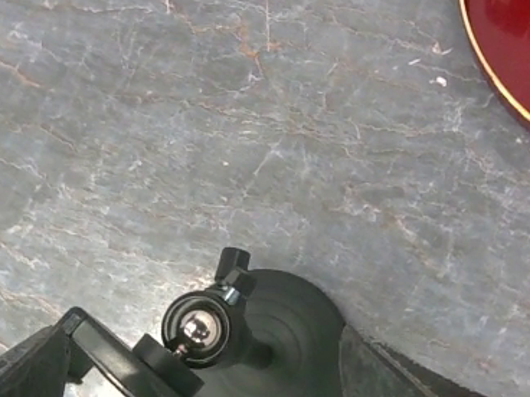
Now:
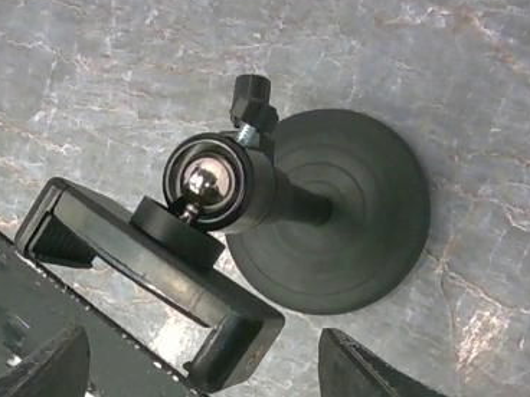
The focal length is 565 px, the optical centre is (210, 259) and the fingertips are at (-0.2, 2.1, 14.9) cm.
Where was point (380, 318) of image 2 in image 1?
out of view
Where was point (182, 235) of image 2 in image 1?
[174, 369]
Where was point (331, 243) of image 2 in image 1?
[268, 386]
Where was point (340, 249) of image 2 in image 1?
[275, 392]
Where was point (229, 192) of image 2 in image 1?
[215, 340]
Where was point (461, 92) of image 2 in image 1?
[384, 275]
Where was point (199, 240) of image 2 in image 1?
[188, 375]
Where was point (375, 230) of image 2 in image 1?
[306, 380]
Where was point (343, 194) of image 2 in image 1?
[283, 345]
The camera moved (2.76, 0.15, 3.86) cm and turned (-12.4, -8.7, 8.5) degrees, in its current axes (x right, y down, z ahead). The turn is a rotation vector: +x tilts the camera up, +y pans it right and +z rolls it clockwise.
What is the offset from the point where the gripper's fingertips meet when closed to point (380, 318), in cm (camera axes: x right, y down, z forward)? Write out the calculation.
Match in image 1: out of view, so can't triangulate
Depth by eye ≈ 30.5 cm
Right of the camera = (x − centre x) × depth ÷ focal length = (380 − 210) × 30.5 ÷ 565 = 9.2 cm
Down from the camera = (y − centre y) × depth ÷ focal length = (318 − 259) × 30.5 ÷ 565 = 3.2 cm
Offset = (right, down, depth) − fingertips = (9.2, 3.2, 30.5) − (-0.2, 2.1, 14.9) = (9.4, 1.1, 15.6) cm
Is that point where the fingertips would close? no
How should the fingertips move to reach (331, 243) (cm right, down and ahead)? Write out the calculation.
Match in image 1: (268, 386)
Lens distortion: small
Corrected for the turn = (268, 386) rotated by (12.4, 8.7, -8.5) degrees = (364, 247)
Disparity in x = 364 − 331 = 33 px
Pixels from centre = 364 − 210 = 154 px
Depth = (focal length × move right − pixels from centre × move ahead) ÷ disparity = (565 × 2.76 − 154 × 3.86) ÷ 33 = (1559.4 − 594.44) ÷ 33 = 964.96 ÷ 33 = 29.2 cm
Right of the camera = (x − centre x) × depth ÷ focal length = (331 − 210) × 29.2 ÷ 565 = 6.3 cm
Down from the camera = (y − centre y) × depth ÷ focal length = (243 − 259) × 29.2 ÷ 565 = -0.8 cm
Offset = (right, down, depth) − fingertips = (6.3, -0.8, 29.2) − (-0.2, 2.1, 14.9) = (6.5, -2.9, 14.3) cm
Is that point where the fingertips would close? no
